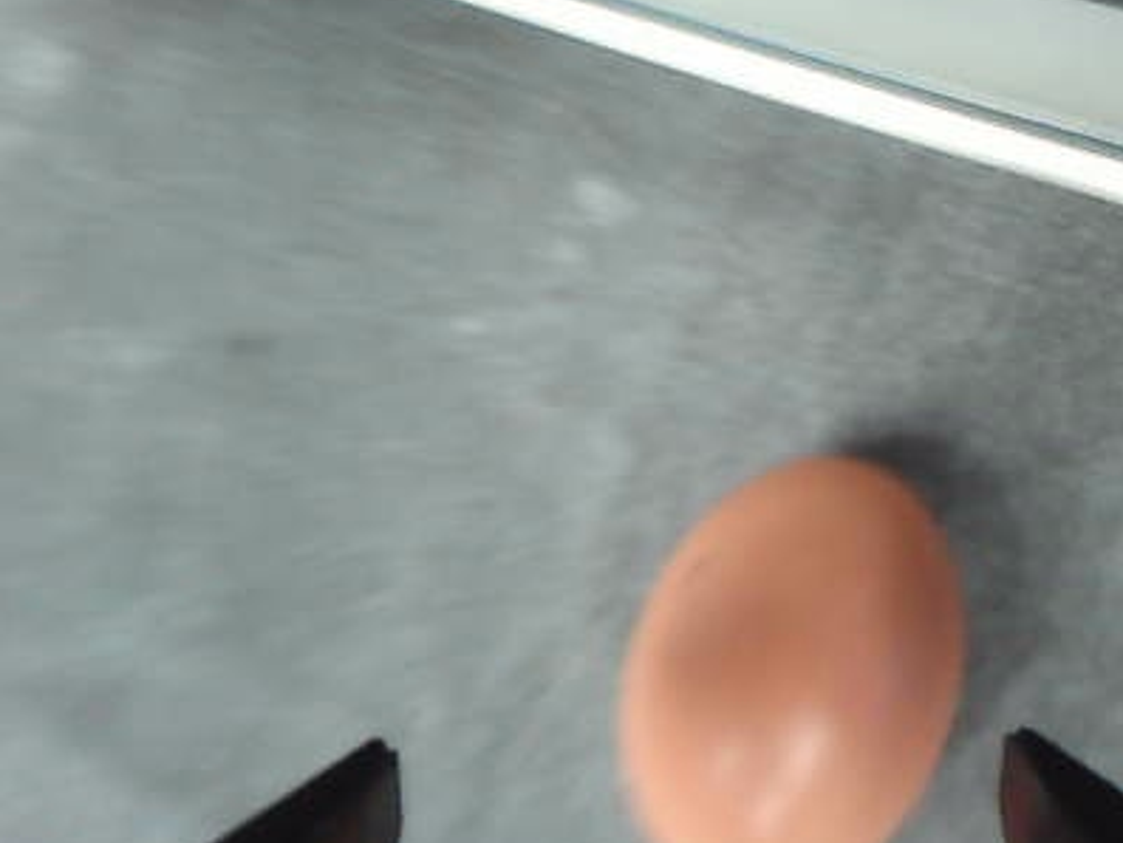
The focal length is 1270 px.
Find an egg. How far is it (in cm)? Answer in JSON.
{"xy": [793, 671], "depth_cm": 15.8}
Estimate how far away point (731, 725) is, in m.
0.16
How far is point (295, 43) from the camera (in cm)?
23.8
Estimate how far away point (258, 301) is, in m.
0.23
